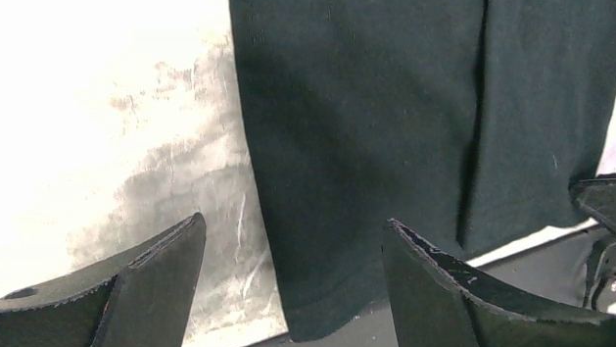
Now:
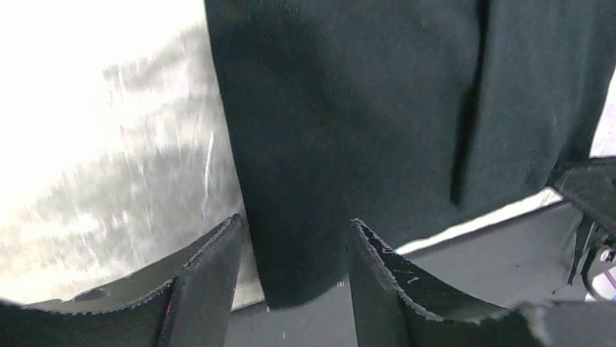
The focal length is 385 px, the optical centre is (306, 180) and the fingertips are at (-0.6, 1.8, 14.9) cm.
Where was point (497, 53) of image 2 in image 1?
[494, 111]
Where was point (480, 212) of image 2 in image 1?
[485, 250]
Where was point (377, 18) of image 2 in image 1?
[384, 91]
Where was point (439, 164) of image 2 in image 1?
[444, 209]
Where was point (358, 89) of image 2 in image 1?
[369, 152]
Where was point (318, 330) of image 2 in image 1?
out of view
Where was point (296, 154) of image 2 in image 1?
[315, 207]
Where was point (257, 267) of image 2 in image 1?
[280, 301]
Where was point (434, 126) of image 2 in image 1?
[438, 178]
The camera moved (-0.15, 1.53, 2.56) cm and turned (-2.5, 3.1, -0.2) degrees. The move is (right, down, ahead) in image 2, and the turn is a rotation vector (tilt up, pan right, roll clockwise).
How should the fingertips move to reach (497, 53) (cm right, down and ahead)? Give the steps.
Same point in image 1: (494, 111)
Lens distortion: small
Corrected for the turn = (494, 111) rotated by (2.5, -3.1, 0.2) degrees = (471, 96)
Shift in y = 96 − 53 = 43 px
Pixels from centre = 96 − 180 = -84 px
Depth = (focal length × move down − pixels from centre × move ahead) ÷ shift = (385 × 1.53 − (-84) × 2.56) ÷ 43 = (589.05 − (-215.04)) ÷ 43 = 804.09 ÷ 43 = 18.7 cm
Right of the camera ≈ 9.4 cm
Down from the camera ≈ -6.3 cm
From the fingertips = (right, down, depth) − fingertips = (9.4, -6.3, 18.7) − (-0.6, 1.8, 14.9) = (10.0, -8.1, 3.8) cm
Between the fingers? no
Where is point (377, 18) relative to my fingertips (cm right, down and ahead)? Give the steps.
Same point in image 1: (384, 91)
Lens distortion: small
Corrected for the turn = (384, 91) rotated by (2.5, -3.1, 0.2) degrees = (364, 74)
Shift in y = 74 − 18 = 56 px
Pixels from centre = 74 − 180 = -106 px
Depth = (focal length × move down − pixels from centre × move ahead) ÷ shift = (385 × 1.53 − (-106) × 2.56) ÷ 56 = (589.05 − (-271.36)) ÷ 56 = 860.41 ÷ 56 = 15.4 cm
Right of the camera = (x − centre x) × depth ÷ focal length = (377 − 306) × 15.4 ÷ 385 = 2.8 cm
Down from the camera = (y − centre y) × depth ÷ focal length = (18 − 180) × 15.4 ÷ 385 = -6.5 cm
From the fingertips = (right, down, depth) − fingertips = (2.8, -6.5, 15.4) − (-0.6, 1.8, 14.9) = (3.4, -8.3, 0.5) cm
Between the fingers? no
